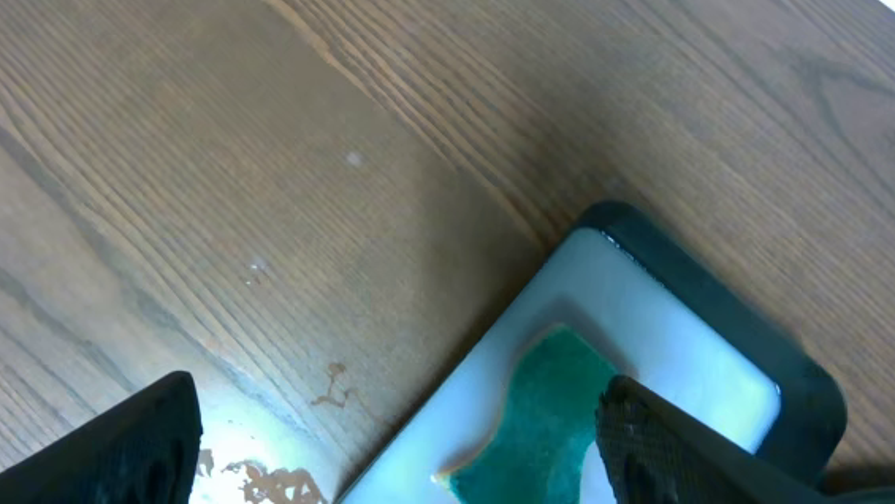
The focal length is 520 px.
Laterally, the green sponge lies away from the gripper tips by 0.068 m to the right.
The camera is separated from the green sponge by 0.274 m.
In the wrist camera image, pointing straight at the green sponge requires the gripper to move down.
